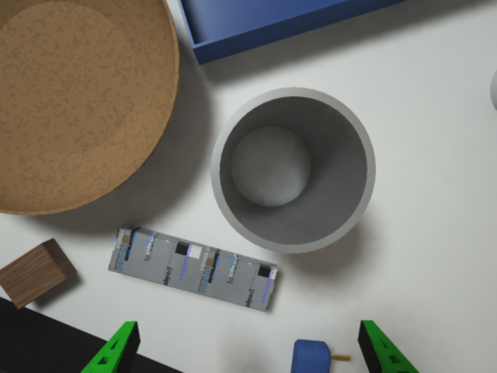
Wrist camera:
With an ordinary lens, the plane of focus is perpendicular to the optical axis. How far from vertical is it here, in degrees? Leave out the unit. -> 85
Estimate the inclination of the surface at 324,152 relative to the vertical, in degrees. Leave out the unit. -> 2
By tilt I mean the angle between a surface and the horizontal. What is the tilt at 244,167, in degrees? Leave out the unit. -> 0
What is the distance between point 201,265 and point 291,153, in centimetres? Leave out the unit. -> 9.9
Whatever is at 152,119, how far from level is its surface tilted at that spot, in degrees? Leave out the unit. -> 41
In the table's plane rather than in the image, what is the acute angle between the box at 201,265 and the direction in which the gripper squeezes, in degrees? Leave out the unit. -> 16
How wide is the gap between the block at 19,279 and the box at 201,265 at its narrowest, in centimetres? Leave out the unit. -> 2.7
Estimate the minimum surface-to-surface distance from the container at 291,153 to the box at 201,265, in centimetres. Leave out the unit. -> 3.4
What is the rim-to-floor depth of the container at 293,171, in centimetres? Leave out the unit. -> 9.5
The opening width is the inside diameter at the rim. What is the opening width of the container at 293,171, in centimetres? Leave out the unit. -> 6.2
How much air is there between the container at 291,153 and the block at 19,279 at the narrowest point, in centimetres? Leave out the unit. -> 12.4
